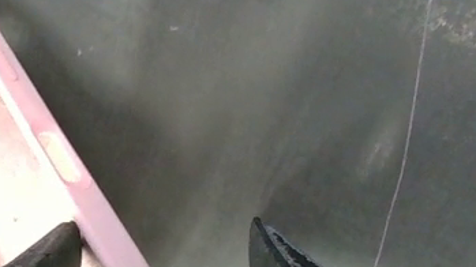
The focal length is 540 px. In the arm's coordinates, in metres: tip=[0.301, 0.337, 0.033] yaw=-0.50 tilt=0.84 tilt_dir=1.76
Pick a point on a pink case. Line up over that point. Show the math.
Pink case: pixel (7, 177)
Where the gripper would land: (200, 214)
Gap right in the image ~ -0.081 m
Gap up in the image ~ -0.001 m
Image right, in the arm's axes = (cos(yaw), sin(yaw)) = (cos(-0.50), sin(-0.50)) = (0.878, -0.479)
Image up, in the arm's axes = (-sin(yaw), cos(yaw)) = (0.479, 0.878)
Move = gap right * image right + gap up * image up = -0.081 * (0.878, -0.479) + (-0.001) * (0.479, 0.878) = (-0.072, 0.038) m
New position = tip + move = (0.301, 0.337) + (-0.072, 0.038) = (0.229, 0.375) m
Distance to move = sqrt((-0.072)**2 + 0.038**2) = 0.081 m
Already lined up (within 0.02 m)? 0.081 >= 0.02, so no
